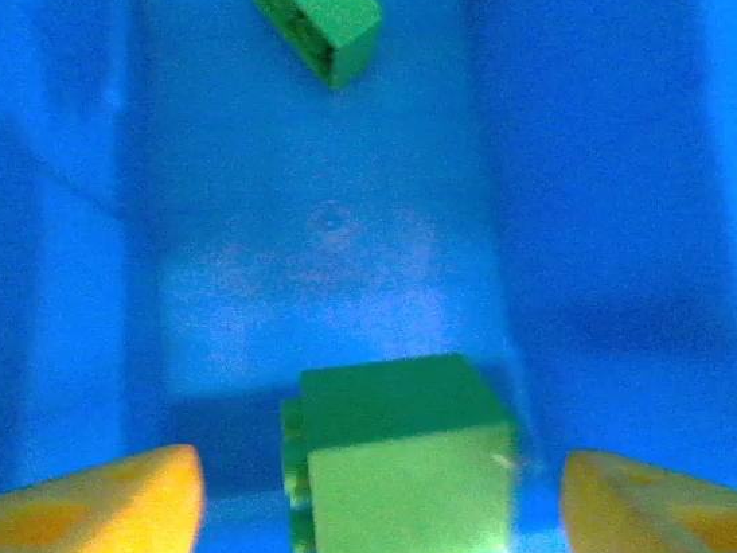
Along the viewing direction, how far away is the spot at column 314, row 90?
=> About 20.0 centimetres from the camera.
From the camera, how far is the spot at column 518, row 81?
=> It's roughly 17.5 centimetres from the lens.
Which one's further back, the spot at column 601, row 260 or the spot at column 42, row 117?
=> the spot at column 601, row 260
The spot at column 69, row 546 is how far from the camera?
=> Its depth is about 5.9 centimetres.
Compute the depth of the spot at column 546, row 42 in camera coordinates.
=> Maybe 15.7 centimetres.
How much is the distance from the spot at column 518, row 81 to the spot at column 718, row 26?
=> I'd say 8.0 centimetres.
